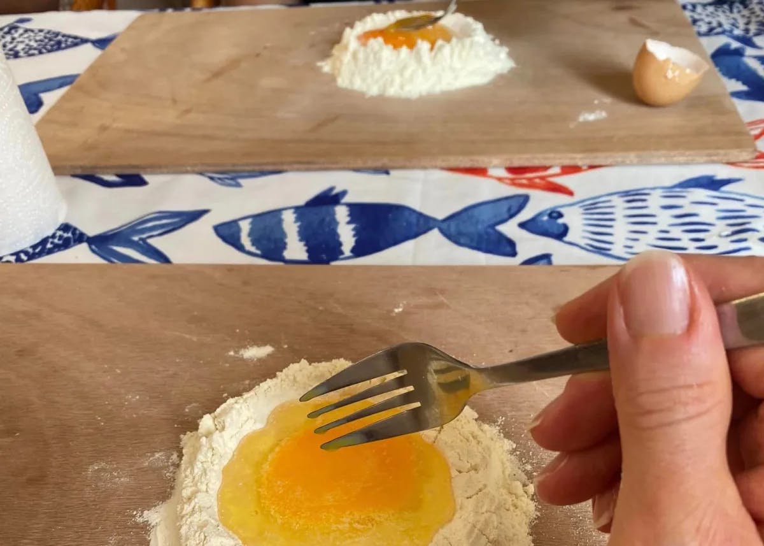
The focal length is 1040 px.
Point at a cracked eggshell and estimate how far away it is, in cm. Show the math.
Pixel: (665, 72)
Edges: (633, 79), (707, 65)
Size in the image = √((707 − 633)² + (79 − 65)²) = 75 px
Physical size ≈ 4.7 cm
Distance from the camera = focal length × physical size ÷ size in the image = 1040 × 4.7 ÷ 75 = 65.2 cm
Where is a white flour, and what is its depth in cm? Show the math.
Pixel: (417, 60)
Edges: (319, 64), (509, 56)
Size in the image = √((509 − 319)² + (64 − 56)²) = 190 px
Physical size ≈ 12.7 cm
Distance from the camera = focal length × physical size ÷ size in the image = 1040 × 12.7 ÷ 190 = 69.5 cm
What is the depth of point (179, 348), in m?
0.51
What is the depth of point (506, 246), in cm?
56.6
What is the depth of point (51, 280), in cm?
54.5
